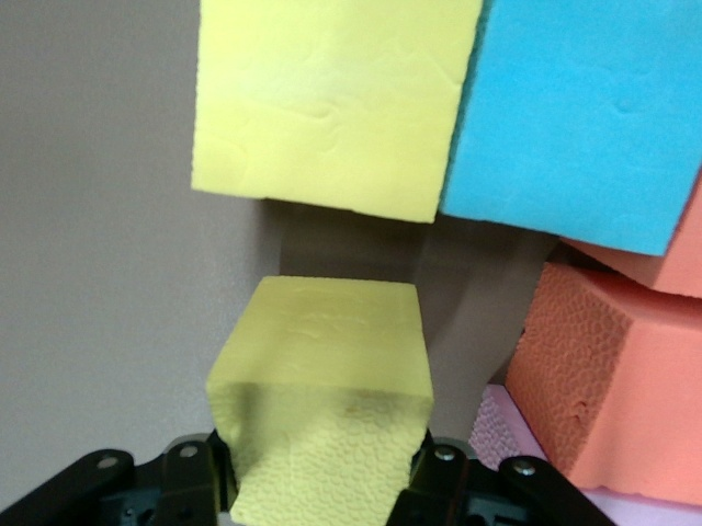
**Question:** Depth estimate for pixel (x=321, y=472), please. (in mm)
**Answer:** 121 mm

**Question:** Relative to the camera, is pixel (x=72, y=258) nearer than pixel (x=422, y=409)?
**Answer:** no

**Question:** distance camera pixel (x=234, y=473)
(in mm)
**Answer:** 123 mm

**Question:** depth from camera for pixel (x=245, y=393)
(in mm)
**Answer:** 110 mm

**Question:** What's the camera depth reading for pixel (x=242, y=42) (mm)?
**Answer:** 99 mm

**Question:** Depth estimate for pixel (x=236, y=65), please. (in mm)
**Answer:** 101 mm

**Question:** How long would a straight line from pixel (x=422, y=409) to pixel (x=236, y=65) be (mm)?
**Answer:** 97 mm

